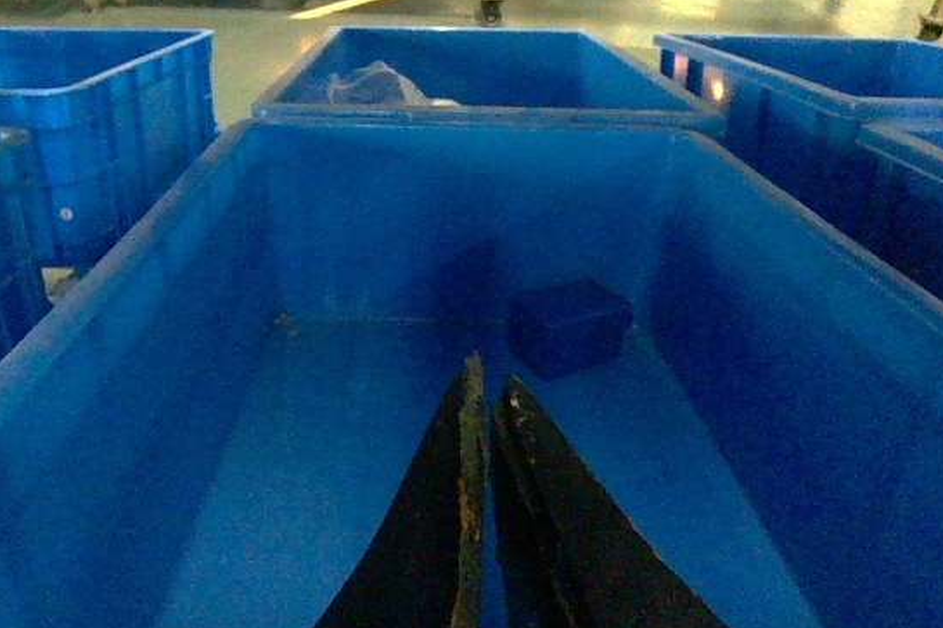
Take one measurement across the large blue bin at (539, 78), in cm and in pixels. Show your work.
Physical size ≈ 34.5 cm
Edges: (291, 68), (673, 84)
Size in the image = √((673 - 291)² + (84 - 68)²) = 382 px
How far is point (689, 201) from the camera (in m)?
0.456
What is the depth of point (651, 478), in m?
0.396
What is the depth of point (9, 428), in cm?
19.1
